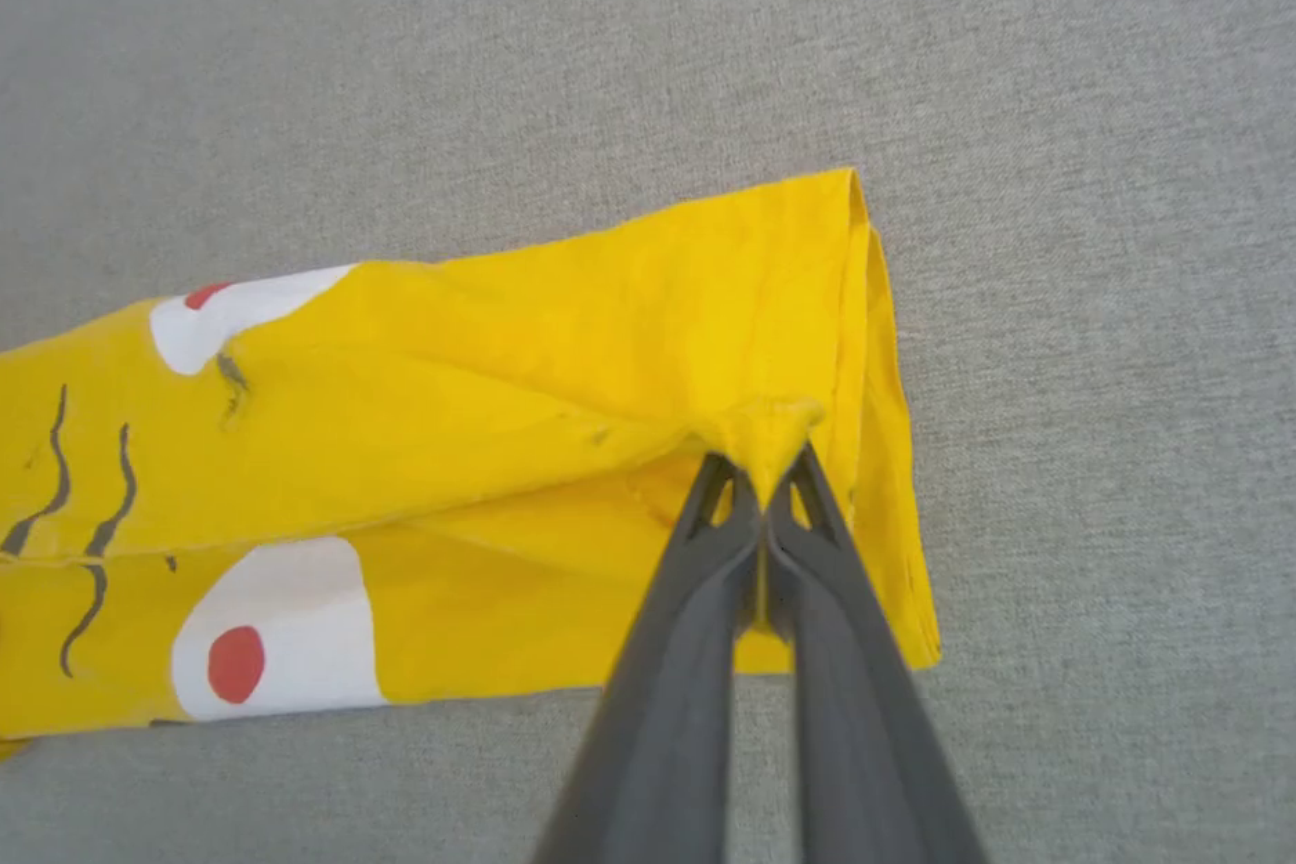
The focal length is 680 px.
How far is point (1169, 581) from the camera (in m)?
0.134
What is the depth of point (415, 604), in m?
0.175
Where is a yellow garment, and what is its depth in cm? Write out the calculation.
Position in the image: (301, 492)
Edge pixels: (350, 267), (396, 702)
Size in the image = sqrt((396 - 350)^2 + (702 - 267)^2) = 437 px
Actual size ≈ 11.4 cm
Distance = focal length * actual size / size in the image = 680 * 11.4 / 437 = 17.7 cm
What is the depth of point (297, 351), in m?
0.176
